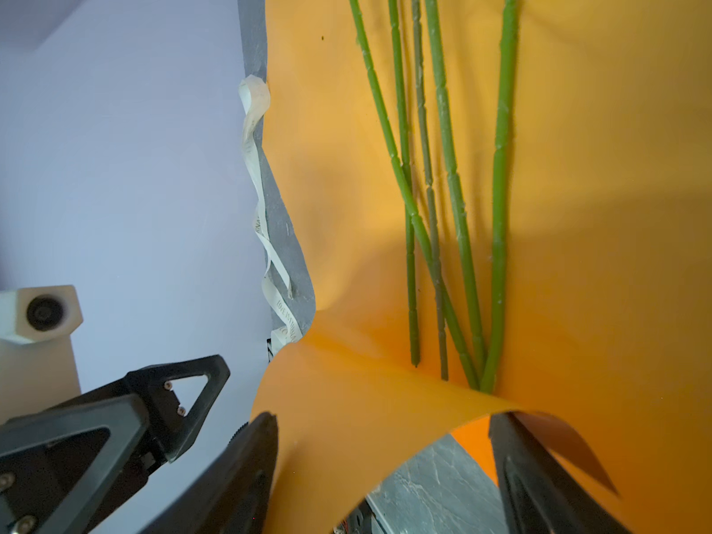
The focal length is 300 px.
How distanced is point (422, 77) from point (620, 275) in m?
0.13

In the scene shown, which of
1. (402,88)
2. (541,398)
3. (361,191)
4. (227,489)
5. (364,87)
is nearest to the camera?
(227,489)

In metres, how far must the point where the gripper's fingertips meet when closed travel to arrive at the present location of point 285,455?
0.03

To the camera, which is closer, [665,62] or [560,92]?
[665,62]

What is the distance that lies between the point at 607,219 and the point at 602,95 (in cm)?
3.8

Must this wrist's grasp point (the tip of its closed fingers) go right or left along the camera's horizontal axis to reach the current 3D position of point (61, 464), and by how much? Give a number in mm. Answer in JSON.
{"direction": "left", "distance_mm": 168}

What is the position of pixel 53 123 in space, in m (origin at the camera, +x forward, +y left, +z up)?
(0.476, 0.440, 0.198)

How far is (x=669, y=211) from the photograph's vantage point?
0.260 feet

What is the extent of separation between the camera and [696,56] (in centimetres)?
6.9

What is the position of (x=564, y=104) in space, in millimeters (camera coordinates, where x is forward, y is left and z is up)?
(99, -75, 54)

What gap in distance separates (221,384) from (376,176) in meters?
0.17

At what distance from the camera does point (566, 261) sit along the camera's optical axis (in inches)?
4.21

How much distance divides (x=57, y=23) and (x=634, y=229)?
702 millimetres

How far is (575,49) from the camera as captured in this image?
9.3 centimetres

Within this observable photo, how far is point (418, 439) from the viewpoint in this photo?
7.5cm

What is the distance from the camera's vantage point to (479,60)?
0.13m

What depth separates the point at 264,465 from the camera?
0.09 m

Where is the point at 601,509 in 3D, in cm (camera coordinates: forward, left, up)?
(5.7, -4.9, -4.5)

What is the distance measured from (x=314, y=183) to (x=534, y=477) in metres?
0.29

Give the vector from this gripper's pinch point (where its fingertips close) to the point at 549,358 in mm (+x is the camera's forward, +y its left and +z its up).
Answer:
(23, -72, 12)

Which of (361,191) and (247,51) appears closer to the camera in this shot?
(361,191)

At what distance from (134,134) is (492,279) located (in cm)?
60.0

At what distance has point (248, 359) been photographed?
661 millimetres

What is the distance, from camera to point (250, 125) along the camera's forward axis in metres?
0.45

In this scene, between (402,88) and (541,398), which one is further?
(402,88)

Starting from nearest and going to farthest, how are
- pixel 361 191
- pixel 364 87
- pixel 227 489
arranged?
pixel 227 489 < pixel 364 87 < pixel 361 191

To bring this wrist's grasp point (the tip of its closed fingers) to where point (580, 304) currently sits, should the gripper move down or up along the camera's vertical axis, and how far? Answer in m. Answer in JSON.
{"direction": "up", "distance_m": 0.034}
